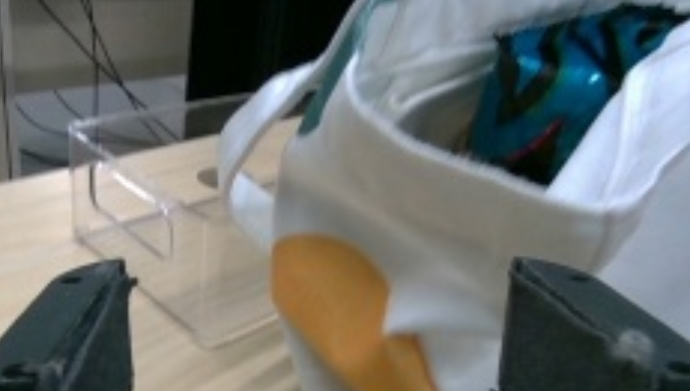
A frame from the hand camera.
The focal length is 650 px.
- Need depth of the blue packet located at (569, 70) from the camera.
- 9.5 inches.
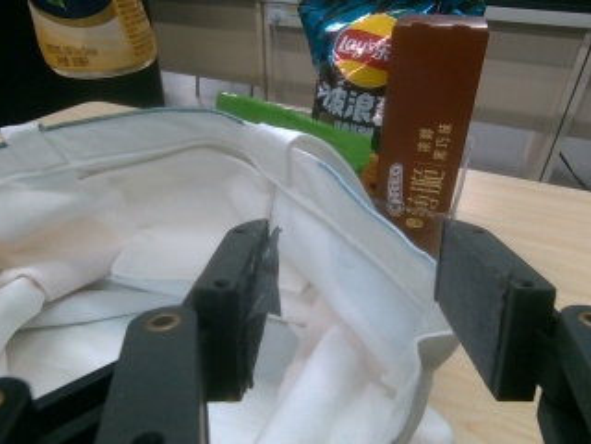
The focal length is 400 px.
- Need depth of the bottle located at (91, 36) from the camera.
- 8.7 inches.
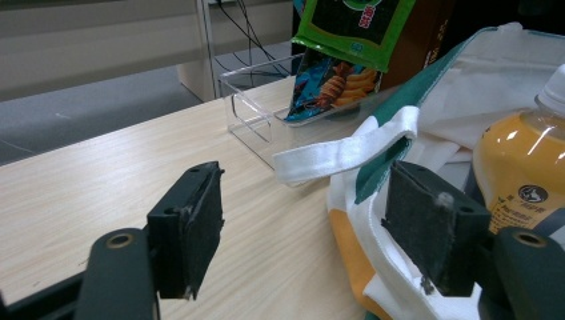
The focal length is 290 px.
- Need depth of the blue snack bag located at (331, 86) from the camera.
- 14.7 inches.
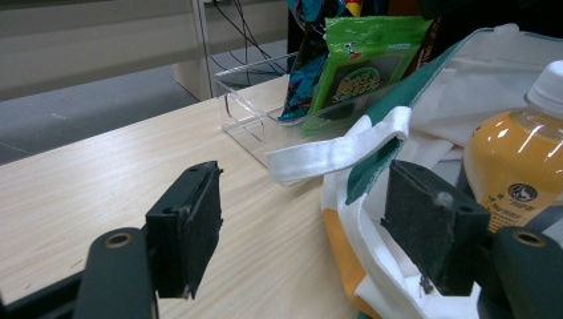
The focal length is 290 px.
- Need depth of the orange juice bottle located at (511, 165) from the camera.
- 5.7 inches.
